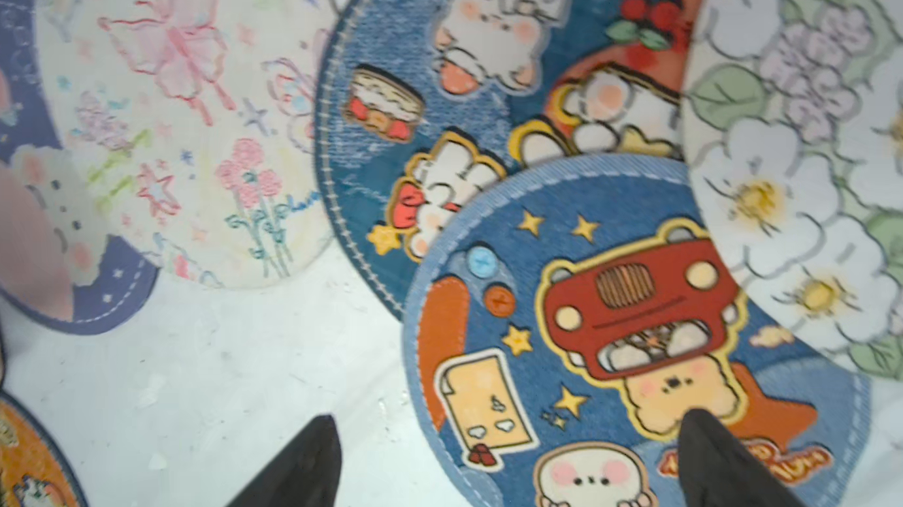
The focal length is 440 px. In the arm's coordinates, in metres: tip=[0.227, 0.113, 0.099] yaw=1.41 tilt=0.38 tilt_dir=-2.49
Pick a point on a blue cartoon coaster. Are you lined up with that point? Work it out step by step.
Blue cartoon coaster: pixel (585, 323)
Where the gripper would land: (569, 277)
Gap right in the image ≈ 0.007 m
Gap up in the image ≈ -0.019 m
Image right, in the arm's axes = (cos(yaw), sin(yaw)) = (cos(1.41), sin(1.41)) = (0.160, 0.987)
Image up, in the arm's axes = (-sin(yaw), cos(yaw)) = (-0.987, 0.160)
Move = gap right × image right + gap up × image up = 0.007 × (0.160, 0.987) + (-0.019) × (-0.987, 0.160) = (0.020, 0.004) m
New position = tip + move = (0.227, 0.113) + (0.020, 0.004) = (0.247, 0.117) m
Length of the move = √(0.020² + 0.004²) = 0.02040 m
Lined up (within 0.02 m)? 0.02040 ≥ 0.02, so no
